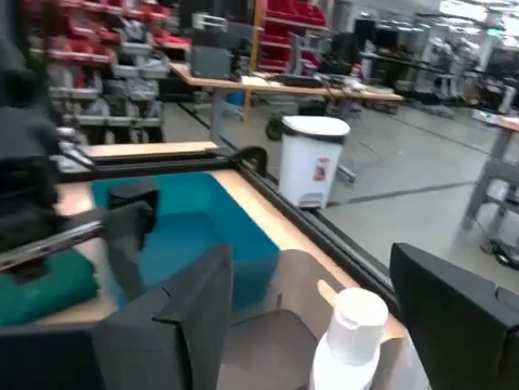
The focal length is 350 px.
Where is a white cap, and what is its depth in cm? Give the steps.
Pixel: (360, 314)
Edges: (347, 363), (366, 290)
Size in pixels = sqrt((366 - 347)^2 + (363 - 290)^2) = 75 px
Real size ≈ 3.9 cm
Distance = focal length * real size / size in pixels = 350 * 3.9 / 75 = 18.2 cm
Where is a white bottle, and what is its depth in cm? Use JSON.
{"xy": [348, 350], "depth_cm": 18.1}
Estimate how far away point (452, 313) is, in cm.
7.5
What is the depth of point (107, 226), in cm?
23.9
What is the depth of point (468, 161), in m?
4.230
